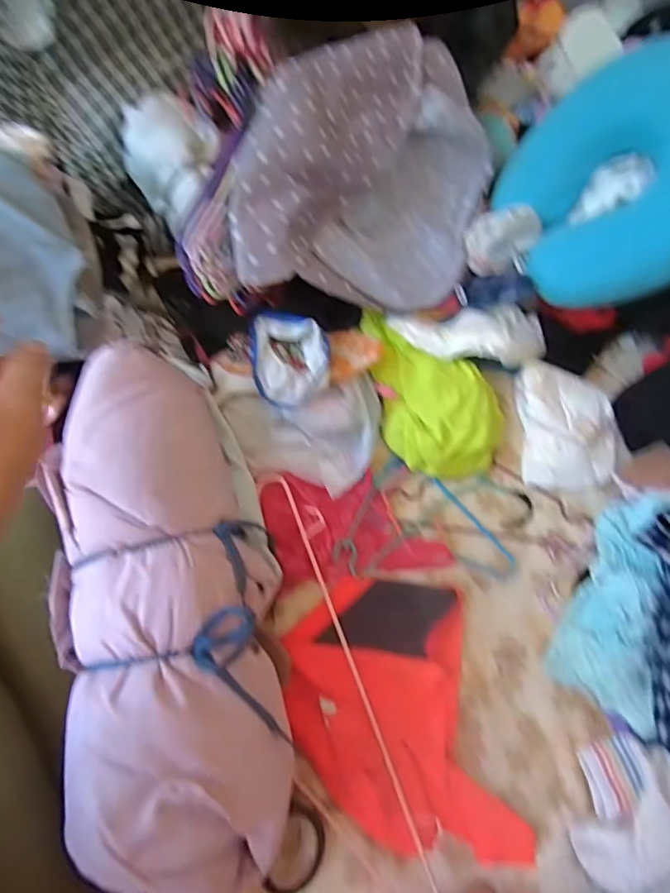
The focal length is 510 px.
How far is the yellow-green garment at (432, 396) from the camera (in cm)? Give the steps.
Edges: (367, 312), (486, 471)
Physical span ~ 24.7 cm
Apparent span = sqrt((486 - 367)**2 + (471 - 312)**2) = 199 px
Depth = focal length * physical span / apparent span = 510 * 24.7 / 199 = 63.3 cm
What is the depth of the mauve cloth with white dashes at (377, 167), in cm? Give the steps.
Edges: (403, 22), (401, 313)
Physical span ~ 35.0 cm
Apparent span = sqrt((403 - 401)**2 + (313 - 22)**2) = 291 px
Depth = focal length * physical span / apparent span = 510 * 35.0 / 291 = 61.3 cm
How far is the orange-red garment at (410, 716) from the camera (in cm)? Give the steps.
Edges: (343, 578), (428, 848)
Physical span ~ 29.1 cm
Apparent span = sqrt((428 - 343)**2 + (848 - 578)**2) = 283 px
Depth = focal length * physical span / apparent span = 510 * 29.1 / 283 = 52.4 cm
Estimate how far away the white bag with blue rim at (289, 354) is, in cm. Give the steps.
Edges: (289, 314), (289, 408)
Physical span ~ 10.9 cm
Apparent span = 408 - 314 = 94 px
Depth = focal length * physical span / apparent span = 510 * 10.9 / 94 = 59.1 cm
